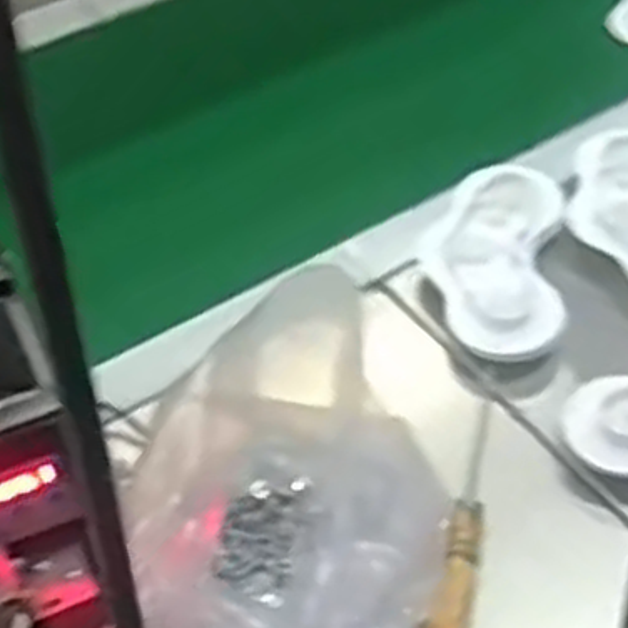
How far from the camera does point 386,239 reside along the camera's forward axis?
72.7cm

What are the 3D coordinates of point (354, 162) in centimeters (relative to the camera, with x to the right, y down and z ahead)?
(3.0, -10.5, 85.0)

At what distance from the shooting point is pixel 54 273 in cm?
17.5

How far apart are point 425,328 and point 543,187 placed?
0.375 ft

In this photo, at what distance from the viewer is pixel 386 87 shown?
89.2 cm

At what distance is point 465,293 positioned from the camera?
0.66m

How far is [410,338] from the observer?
703 millimetres

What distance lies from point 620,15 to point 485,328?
36.5 cm

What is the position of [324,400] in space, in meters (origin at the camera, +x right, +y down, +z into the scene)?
(0.005, 0.033, 0.454)

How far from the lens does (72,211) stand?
2.525 feet

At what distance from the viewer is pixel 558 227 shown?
705 mm

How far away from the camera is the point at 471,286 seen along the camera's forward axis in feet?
2.17

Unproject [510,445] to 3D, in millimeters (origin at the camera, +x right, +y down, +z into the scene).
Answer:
(104, 69, 617)

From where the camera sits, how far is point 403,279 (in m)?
0.71
